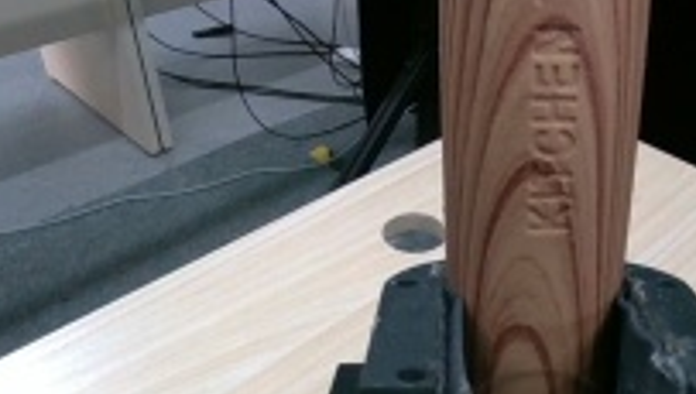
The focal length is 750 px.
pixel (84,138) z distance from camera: 6.2 feet
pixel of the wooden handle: (550,152)
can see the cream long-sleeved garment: nope
